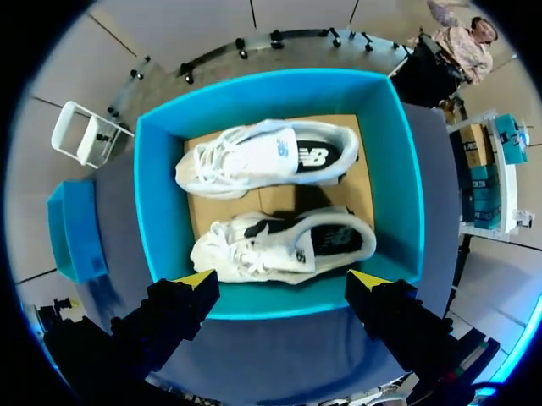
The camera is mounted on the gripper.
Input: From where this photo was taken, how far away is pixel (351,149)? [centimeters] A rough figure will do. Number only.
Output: 20
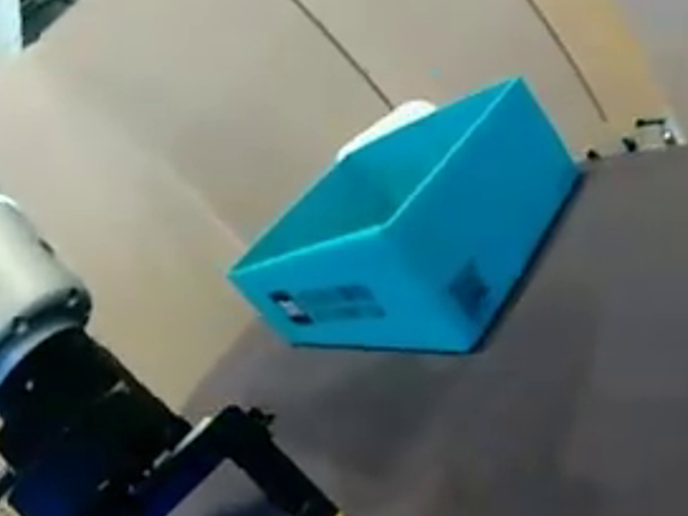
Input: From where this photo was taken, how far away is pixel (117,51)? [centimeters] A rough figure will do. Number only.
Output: 172
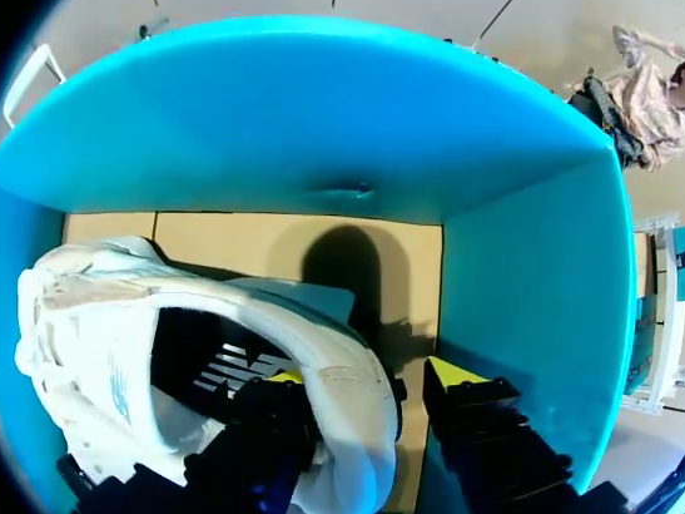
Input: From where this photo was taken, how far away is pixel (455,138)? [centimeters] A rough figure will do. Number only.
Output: 7
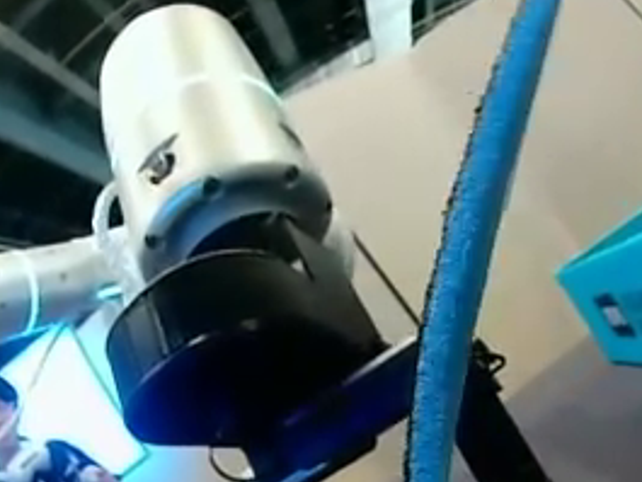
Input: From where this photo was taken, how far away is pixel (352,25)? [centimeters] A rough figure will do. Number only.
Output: 587
